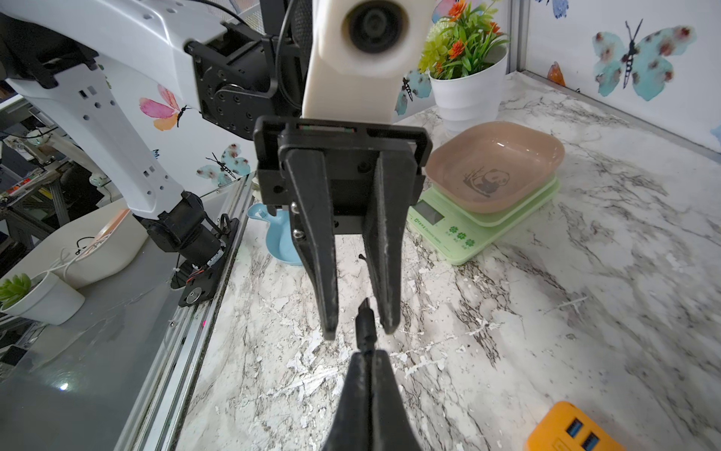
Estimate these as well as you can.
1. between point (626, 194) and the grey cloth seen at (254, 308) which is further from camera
No grey cloth in this image
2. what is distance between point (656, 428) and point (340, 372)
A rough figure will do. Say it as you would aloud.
Twenty-six centimetres
